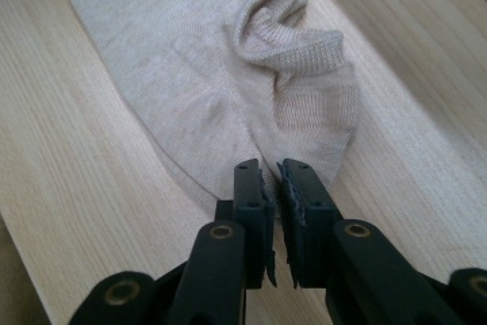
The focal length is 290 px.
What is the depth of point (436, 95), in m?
0.11
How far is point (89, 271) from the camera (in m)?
0.12
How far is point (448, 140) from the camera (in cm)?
11.1
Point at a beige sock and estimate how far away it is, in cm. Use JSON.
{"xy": [234, 81], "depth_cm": 11.5}
